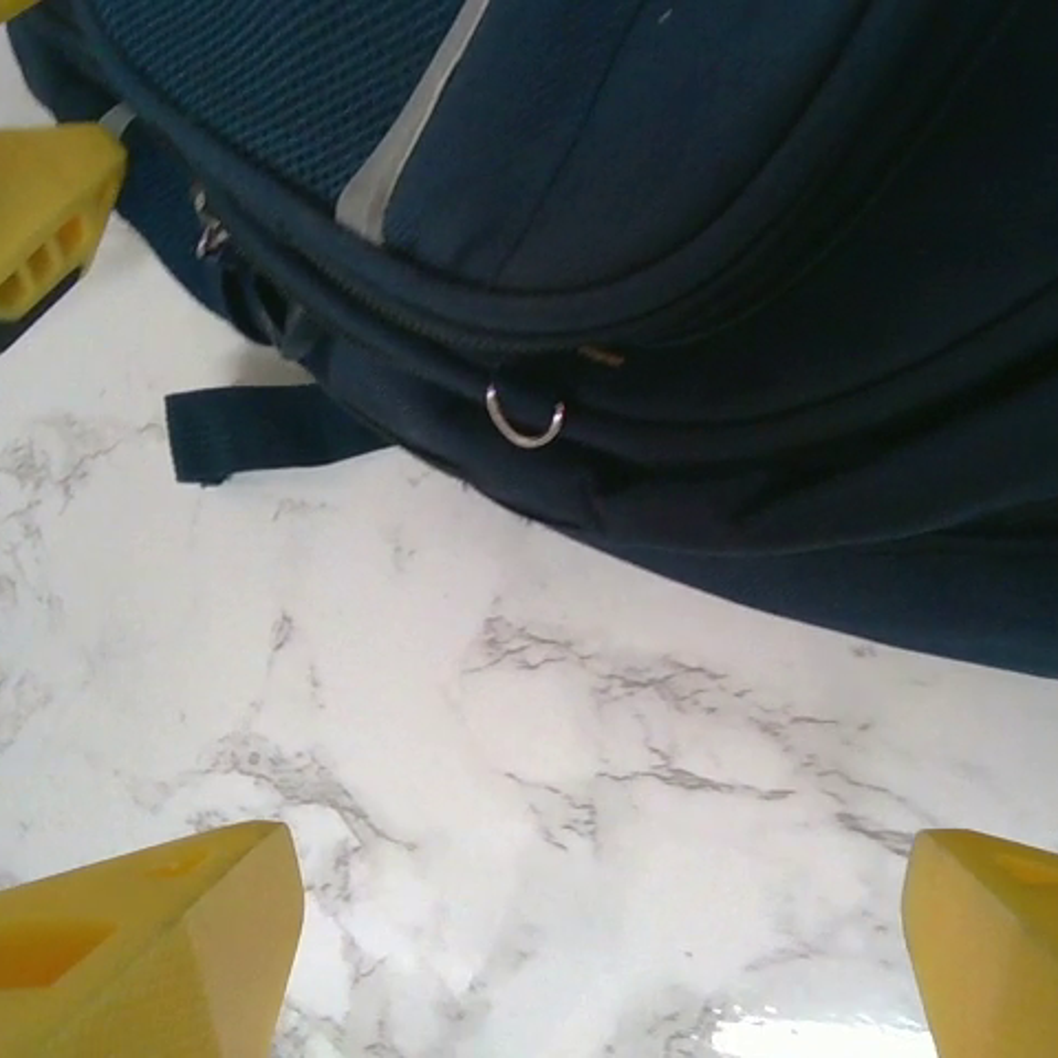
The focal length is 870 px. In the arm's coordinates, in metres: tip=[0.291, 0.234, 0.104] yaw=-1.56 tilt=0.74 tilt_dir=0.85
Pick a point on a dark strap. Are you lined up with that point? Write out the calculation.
Dark strap: at (245, 430)
Where the gripper would land, going straight down: (870, 724)
Offset right in the image ≈ -0.174 m
Offset up in the image ≈ 0.068 m
Image right, in the arm's axes = (cos(yaw), sin(yaw)) = (cos(-1.56), sin(-1.56)) = (0.011, -1.000)
Image up, in the arm's axes = (-sin(yaw), cos(yaw)) = (1.000, 0.011)
Move = offset right × image right + offset up × image up = -0.174 × (0.011, -1.000) + 0.068 × (1.000, 0.011) = (0.066, 0.175) m
Target = tip + move = (0.291, 0.234) + (0.066, 0.175) = (0.357, 0.409) m
Distance to move = √(0.066² + 0.175²) = 0.187 m
Lined up (within 0.02 m)? 0.187 ≥ 0.02, so no
